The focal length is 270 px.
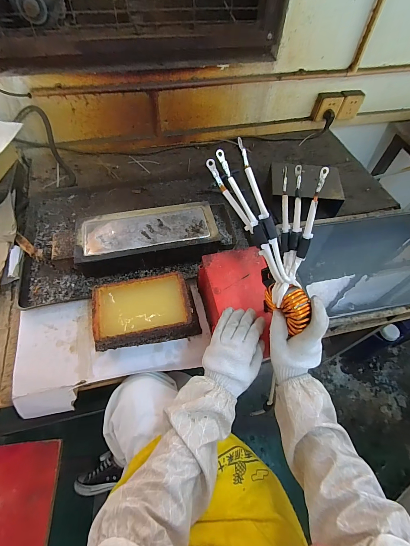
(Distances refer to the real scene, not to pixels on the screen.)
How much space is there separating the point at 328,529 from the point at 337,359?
3.822 ft

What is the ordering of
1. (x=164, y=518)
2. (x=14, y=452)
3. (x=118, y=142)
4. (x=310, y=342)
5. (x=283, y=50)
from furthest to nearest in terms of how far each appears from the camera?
(x=118, y=142) > (x=283, y=50) > (x=14, y=452) > (x=310, y=342) > (x=164, y=518)

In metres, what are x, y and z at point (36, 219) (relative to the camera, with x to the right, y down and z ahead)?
(-0.483, -0.154, 0.776)

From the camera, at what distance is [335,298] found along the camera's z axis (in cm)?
61.9

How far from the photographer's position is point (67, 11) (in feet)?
2.557

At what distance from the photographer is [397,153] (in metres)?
1.205

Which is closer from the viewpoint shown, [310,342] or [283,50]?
[310,342]

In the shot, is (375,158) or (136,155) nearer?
(136,155)

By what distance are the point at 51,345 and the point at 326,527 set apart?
574mm

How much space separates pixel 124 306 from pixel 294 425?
384 mm

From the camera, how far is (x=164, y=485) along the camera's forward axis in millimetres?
341

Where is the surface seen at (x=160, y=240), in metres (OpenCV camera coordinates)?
(-0.108, -0.079, 0.650)

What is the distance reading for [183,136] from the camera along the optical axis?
102.1 centimetres

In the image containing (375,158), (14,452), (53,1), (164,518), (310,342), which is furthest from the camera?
(375,158)

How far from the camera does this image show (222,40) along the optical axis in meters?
0.810

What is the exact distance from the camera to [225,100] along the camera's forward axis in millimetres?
954

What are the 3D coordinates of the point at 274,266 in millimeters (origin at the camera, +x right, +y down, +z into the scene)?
(106, -10, 415)

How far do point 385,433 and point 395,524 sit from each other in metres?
1.173

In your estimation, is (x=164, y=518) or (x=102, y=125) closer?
(x=164, y=518)

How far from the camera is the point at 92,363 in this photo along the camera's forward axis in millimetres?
573

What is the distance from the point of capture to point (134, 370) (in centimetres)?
56.9

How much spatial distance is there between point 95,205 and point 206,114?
1.738 feet

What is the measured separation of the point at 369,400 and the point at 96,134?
64.48 inches
